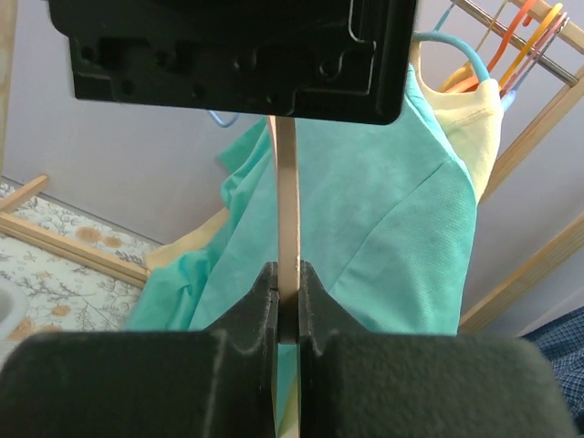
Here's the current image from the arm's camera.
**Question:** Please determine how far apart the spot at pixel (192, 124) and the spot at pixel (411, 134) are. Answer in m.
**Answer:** ~0.435 m

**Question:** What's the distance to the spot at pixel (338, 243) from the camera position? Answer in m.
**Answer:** ~0.270 m

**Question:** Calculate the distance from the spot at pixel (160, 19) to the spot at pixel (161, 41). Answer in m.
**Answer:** ~0.005 m

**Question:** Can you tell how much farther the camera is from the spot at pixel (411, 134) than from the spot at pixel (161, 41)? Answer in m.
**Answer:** ~0.173 m

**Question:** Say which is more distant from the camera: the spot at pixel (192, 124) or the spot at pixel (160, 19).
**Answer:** the spot at pixel (192, 124)

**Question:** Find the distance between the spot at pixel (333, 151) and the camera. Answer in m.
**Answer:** ~0.349 m

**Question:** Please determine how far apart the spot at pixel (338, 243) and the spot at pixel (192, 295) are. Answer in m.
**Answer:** ~0.306 m

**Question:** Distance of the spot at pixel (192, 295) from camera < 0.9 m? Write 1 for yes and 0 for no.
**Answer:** 1

